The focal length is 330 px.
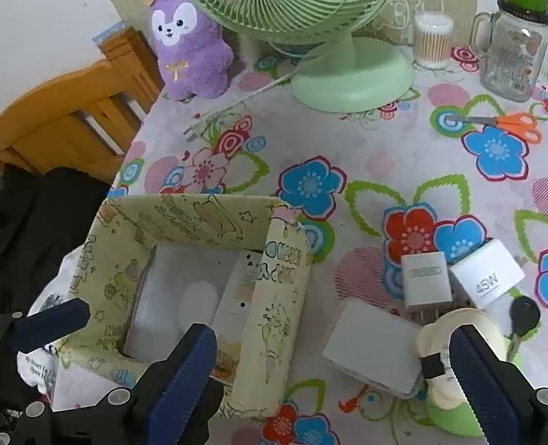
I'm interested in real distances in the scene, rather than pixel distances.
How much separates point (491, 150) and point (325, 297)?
0.25 metres

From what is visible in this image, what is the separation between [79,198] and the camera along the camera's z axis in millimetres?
839

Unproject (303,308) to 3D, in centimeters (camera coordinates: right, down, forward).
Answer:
(2.5, 7.7, 28.9)

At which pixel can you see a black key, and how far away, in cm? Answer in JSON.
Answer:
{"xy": [524, 315], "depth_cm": 21.3}

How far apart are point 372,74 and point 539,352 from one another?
1.244ft

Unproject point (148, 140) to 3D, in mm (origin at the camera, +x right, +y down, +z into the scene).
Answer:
(-207, -133, 498)

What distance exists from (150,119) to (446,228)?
0.49m

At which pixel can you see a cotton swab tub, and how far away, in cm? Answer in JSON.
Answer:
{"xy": [434, 38], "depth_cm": 35.3}

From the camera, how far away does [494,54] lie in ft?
0.98

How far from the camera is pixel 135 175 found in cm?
46.3

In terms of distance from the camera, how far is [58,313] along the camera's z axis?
0.513ft

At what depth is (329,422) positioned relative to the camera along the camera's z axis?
232mm

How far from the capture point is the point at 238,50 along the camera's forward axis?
0.53 m

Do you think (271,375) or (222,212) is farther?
(222,212)

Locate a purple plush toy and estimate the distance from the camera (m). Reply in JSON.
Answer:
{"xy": [188, 41], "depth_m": 0.421}

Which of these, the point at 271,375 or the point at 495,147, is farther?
the point at 495,147

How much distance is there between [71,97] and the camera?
61.0 centimetres

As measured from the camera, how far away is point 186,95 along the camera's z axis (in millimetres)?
509

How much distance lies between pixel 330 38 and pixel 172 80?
0.28m

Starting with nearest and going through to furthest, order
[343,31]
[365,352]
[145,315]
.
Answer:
1. [365,352]
2. [343,31]
3. [145,315]

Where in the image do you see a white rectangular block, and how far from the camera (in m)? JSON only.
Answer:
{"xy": [372, 350], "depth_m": 0.225}
